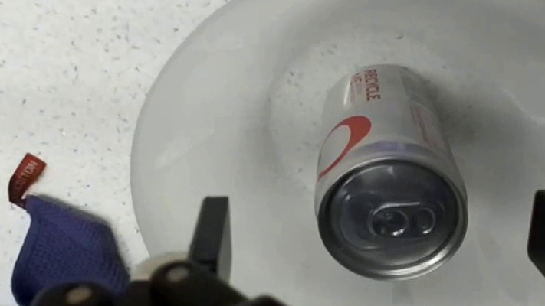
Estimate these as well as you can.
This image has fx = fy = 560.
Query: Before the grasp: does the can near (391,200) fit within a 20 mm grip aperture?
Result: no
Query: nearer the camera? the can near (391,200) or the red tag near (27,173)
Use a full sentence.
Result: In the depth comparison of the can near (391,200) and the red tag near (27,173), the closer one is the can.
